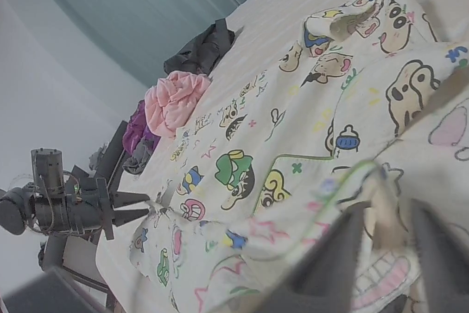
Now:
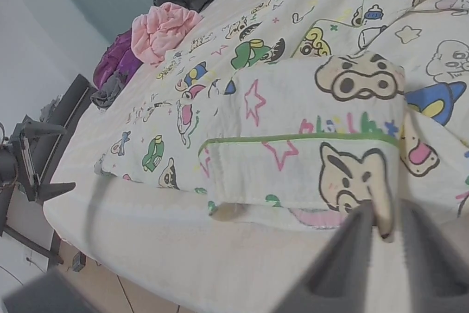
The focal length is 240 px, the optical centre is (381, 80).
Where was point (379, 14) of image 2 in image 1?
[354, 141]
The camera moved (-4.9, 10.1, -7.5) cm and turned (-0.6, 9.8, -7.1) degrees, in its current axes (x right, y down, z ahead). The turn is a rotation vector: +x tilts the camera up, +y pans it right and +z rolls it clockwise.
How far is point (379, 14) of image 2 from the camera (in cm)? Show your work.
In image 1: (354, 141)
Lens distortion: small
With the camera's turn undone = (354, 141) rotated by (0.6, -9.8, 7.1) degrees = (304, 134)
Shift in y = 134 - 14 = 120 px
Pixels from centre = 134 - 80 = 54 px
Depth = (focal length × move down - pixels from centre × move ahead) / shift = (240 × 10.1 - 54 × (-7.5)) / 120 = (2424 - (-405)) / 120 = 2829 / 120 = 23.6 cm
